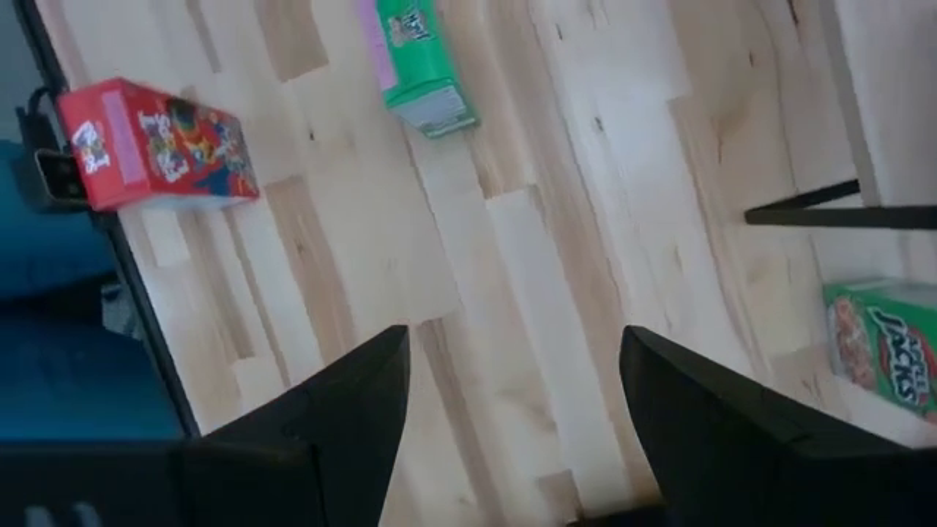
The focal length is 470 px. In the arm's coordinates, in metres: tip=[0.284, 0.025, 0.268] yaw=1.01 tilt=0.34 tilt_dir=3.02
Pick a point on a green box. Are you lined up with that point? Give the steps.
Green box: pixel (420, 87)
Going straight down, the gripper lands at: (537, 273)
Gap right in the picture: about -0.062 m
Gap up in the picture: about 0.111 m
Picture right, in the arm's axes = (cos(yaw), sin(yaw)) = (cos(1.01), sin(1.01)) = (0.532, 0.847)
Picture up, in the arm's axes = (-sin(yaw), cos(yaw)) = (-0.847, 0.532)
Move = gap right * picture right + gap up * picture up = -0.062 * (0.532, 0.847) + 0.111 * (-0.847, 0.532) = (-0.127, 0.007) m
New position = tip + move = (0.284, 0.025) + (-0.127, 0.007) = (0.157, 0.032) m
Distance to move = sqrt((-0.127)^2 + 0.007^2) = 0.127 m
Lined up (within 0.02 m)? 0.127 >= 0.02, so no
